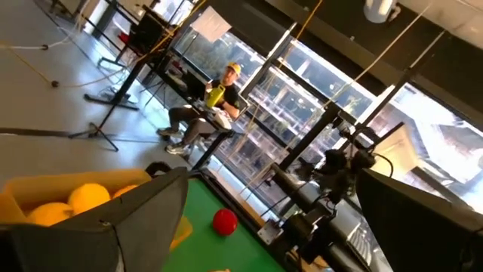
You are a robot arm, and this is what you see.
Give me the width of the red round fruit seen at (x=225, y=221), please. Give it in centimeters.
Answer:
6.5 centimeters
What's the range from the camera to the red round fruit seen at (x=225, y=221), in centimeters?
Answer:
64.9 centimeters
